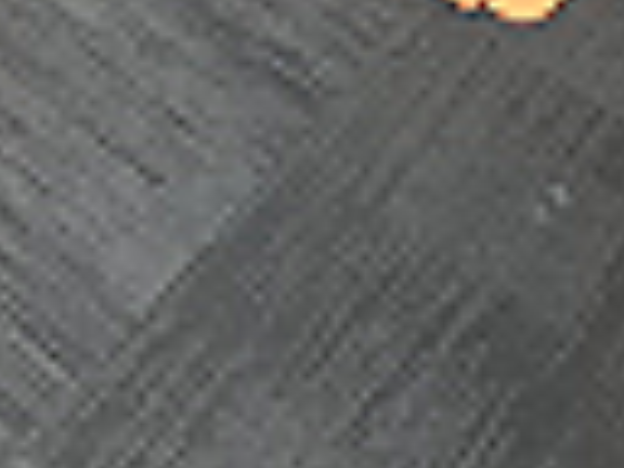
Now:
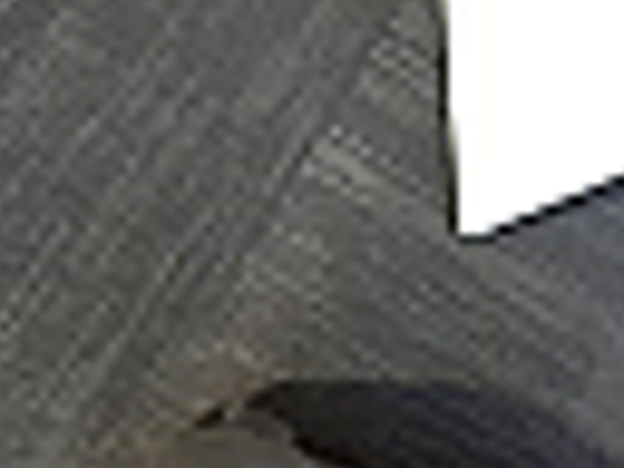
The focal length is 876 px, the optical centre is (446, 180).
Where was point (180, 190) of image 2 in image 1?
out of view
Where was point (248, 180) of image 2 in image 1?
out of view
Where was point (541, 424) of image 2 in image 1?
out of view
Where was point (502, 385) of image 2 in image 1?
out of view
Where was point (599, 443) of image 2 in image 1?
out of view
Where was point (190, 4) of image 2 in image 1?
out of view
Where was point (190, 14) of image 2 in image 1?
out of view
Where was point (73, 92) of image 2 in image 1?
out of view
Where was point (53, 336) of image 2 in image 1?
out of view
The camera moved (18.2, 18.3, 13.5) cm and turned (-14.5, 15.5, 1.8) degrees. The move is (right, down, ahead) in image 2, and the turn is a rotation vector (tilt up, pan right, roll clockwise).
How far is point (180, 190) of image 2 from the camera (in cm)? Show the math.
Same point in image 1: out of view, so can't triangulate
Depth ≈ 70.4 cm
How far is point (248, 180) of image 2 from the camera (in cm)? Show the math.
Same point in image 1: out of view, so can't triangulate
Depth ≈ 72.3 cm
